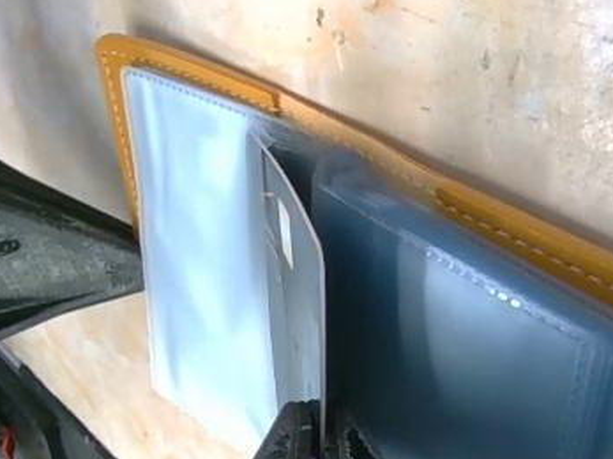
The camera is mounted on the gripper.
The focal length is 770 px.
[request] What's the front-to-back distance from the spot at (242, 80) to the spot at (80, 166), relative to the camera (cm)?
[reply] Approximately 8.9 cm.
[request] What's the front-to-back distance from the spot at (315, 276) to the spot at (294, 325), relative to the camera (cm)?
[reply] Approximately 2.0 cm.
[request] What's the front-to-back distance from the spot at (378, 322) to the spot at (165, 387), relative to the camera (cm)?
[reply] Approximately 9.0 cm.
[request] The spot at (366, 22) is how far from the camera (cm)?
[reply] Approximately 12.4 cm.
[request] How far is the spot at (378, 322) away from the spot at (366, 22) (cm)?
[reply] Approximately 4.8 cm.
